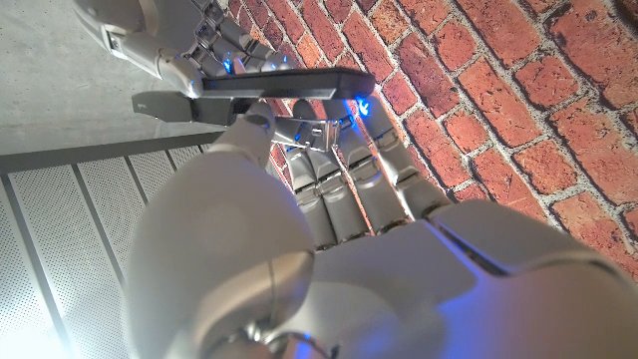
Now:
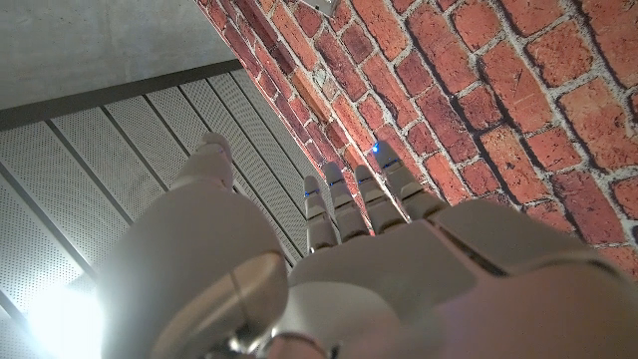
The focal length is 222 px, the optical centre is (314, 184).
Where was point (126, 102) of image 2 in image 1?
[148, 154]
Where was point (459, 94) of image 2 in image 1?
[451, 190]
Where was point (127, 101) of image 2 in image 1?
[150, 153]
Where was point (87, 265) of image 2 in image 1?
[57, 315]
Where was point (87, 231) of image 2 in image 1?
[70, 276]
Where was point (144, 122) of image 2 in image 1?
[159, 173]
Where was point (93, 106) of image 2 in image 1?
[119, 155]
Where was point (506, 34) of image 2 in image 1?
[490, 146]
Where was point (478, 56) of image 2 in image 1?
[466, 160]
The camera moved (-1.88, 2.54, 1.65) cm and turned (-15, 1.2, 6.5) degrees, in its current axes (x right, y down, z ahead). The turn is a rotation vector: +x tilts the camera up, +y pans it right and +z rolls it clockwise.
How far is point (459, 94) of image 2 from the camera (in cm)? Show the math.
Same point in image 1: (451, 190)
Lens distortion: small, but non-square pixels can throw off triangulation
Estimated depth ≈ 49.7 cm
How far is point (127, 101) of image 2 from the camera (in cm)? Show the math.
Same point in image 1: (150, 153)
Lens distortion: small
With the camera's turn undone = (150, 153) rotated by (15, -1.2, -6.5) degrees = (126, 110)
Disparity in y = 110 - 101 = 9 px, too small to triangulate
Estimated depth ≈ 115.7 cm
